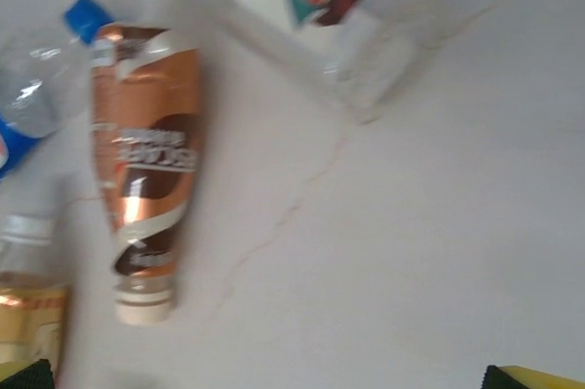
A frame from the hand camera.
Sideways bump of the brown bottle at 12,300 with the gripper: leading edge is right or left, camera view?
[A] left
[B] right
A
Which direction, right or left as seen by the camera, moves the brown bottle at 12,300 horizontally farther from the red-and-tan bottle at 147,67?
[A] right
[B] left
B
